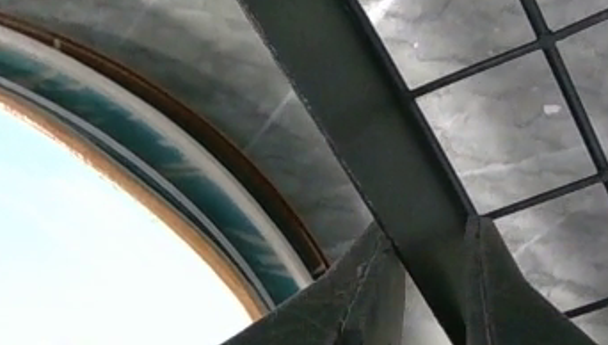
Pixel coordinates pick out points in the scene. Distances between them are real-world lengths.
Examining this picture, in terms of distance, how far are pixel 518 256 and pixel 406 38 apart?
7.1 cm

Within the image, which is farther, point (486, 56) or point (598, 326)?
point (598, 326)

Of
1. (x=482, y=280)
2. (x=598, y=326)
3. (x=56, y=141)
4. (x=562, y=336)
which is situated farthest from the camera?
(x=598, y=326)

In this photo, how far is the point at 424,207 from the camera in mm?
130

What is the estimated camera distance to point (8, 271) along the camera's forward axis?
0.186 meters

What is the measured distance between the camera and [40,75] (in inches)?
6.20

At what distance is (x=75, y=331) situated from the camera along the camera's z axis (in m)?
0.192

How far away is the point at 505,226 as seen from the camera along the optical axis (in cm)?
20.6

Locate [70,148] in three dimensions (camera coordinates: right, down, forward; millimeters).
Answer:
(-40, -5, 148)

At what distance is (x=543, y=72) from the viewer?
183mm

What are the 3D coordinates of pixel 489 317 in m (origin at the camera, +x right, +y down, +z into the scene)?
(0.022, 0.017, 0.090)

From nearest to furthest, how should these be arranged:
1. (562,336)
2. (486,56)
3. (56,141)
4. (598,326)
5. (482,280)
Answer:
1. (562,336)
2. (482,280)
3. (56,141)
4. (486,56)
5. (598,326)

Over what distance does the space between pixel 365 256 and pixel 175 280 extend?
6.1 cm

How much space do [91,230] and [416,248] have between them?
0.235ft

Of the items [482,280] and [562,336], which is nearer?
[562,336]

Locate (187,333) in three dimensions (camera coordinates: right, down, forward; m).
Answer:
(-0.024, 0.035, 0.178)

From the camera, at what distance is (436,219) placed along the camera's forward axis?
13.1 cm

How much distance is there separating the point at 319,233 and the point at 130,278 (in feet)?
0.195

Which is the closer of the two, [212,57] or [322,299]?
[322,299]

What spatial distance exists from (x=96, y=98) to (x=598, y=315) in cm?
14.7

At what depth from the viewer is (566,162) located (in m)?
0.194

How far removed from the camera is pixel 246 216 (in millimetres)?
168
